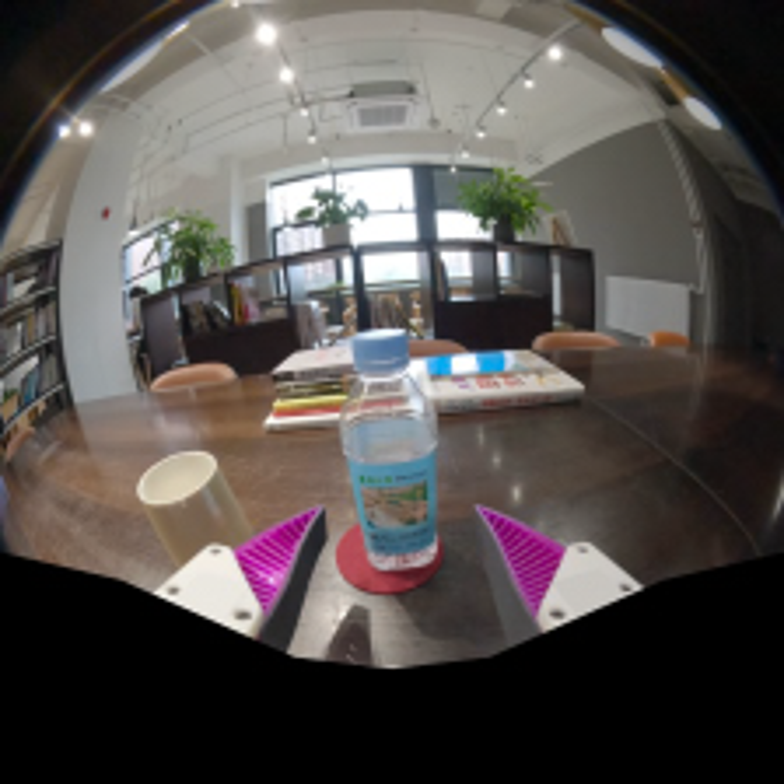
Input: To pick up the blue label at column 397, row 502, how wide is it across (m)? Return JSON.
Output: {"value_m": 0.05}
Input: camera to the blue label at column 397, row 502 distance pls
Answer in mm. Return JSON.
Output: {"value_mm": 180}
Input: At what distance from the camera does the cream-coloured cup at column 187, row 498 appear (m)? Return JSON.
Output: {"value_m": 0.17}
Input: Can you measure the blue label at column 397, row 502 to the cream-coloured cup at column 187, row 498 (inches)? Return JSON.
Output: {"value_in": 6}
